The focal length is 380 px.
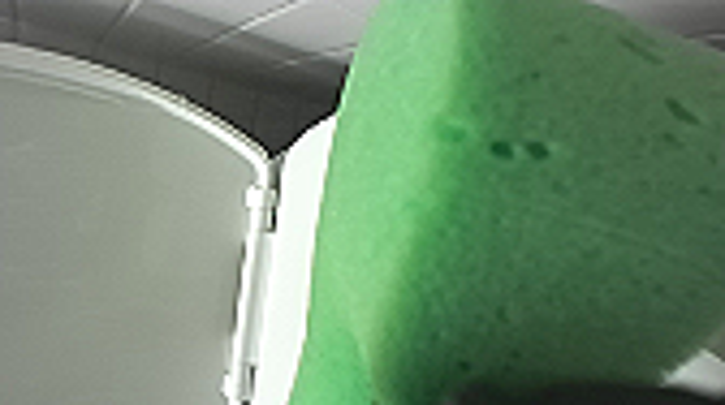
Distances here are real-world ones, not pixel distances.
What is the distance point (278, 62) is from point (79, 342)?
1.193ft

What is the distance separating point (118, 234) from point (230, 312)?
13.2cm

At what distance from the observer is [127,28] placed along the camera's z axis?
448 mm

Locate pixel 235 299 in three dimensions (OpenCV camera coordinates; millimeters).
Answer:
(-122, 97, 391)

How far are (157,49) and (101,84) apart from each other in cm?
22.4

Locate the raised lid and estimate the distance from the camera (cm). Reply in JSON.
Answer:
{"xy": [118, 239], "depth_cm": 35.9}

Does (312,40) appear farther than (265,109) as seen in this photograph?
No

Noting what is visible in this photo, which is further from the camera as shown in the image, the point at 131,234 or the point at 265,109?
the point at 265,109

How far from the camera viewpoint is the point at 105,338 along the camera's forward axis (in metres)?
0.36

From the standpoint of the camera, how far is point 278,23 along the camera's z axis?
1.102ft

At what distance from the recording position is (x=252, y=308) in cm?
37.1

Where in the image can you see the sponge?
(520, 217)

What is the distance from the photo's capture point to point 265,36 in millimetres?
376

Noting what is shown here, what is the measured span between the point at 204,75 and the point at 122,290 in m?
0.38

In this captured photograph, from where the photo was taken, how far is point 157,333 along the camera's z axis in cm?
37.5

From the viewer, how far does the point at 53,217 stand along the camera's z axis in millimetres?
341

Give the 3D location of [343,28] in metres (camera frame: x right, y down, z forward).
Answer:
(-0.008, -0.151, 0.318)

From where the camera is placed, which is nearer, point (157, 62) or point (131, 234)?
point (131, 234)

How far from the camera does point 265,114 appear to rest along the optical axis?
0.66 m
